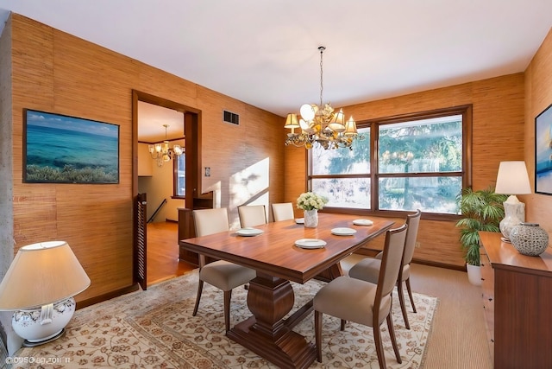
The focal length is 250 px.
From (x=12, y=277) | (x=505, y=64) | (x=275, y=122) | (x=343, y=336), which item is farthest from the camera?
(x=275, y=122)

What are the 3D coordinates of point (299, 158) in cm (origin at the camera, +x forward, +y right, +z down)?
(551, 52, -56)

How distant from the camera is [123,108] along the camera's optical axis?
300cm

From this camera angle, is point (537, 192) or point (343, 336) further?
point (537, 192)

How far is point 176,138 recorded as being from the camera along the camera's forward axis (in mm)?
7602

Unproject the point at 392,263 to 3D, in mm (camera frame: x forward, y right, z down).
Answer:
(1672, 767, 519)

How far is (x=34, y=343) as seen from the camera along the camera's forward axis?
1.97 meters

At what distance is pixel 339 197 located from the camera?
16.7ft

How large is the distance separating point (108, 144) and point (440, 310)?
3.97 meters

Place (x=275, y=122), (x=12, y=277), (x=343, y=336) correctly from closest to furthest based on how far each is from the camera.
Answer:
(x=12, y=277), (x=343, y=336), (x=275, y=122)

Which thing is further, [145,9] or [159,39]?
[159,39]

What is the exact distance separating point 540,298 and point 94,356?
3.07m

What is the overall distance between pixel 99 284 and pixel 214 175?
81.7 inches

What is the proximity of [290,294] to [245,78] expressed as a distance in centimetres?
294

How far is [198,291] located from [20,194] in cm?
184

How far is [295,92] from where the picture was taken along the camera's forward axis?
4.15 m

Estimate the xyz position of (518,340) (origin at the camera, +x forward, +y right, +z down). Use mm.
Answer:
(1625, 1560, 998)

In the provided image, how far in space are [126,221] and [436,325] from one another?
3449 millimetres

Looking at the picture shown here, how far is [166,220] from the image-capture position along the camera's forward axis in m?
8.15

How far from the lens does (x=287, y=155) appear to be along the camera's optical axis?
18.7ft

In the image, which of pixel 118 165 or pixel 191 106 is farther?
pixel 191 106

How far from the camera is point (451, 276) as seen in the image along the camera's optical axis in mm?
3527

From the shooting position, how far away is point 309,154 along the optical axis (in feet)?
17.8
